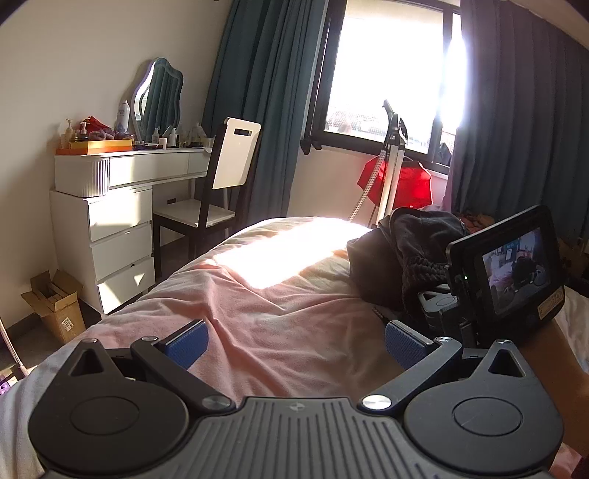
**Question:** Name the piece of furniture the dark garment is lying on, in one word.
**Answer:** Bed

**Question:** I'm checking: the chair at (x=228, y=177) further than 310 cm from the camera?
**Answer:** no

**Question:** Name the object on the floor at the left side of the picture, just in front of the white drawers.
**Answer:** an open cardboard box

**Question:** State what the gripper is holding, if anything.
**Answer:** The gripper is not holding anything.

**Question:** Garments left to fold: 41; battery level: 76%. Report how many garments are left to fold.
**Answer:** There are 41 garments left to fold.

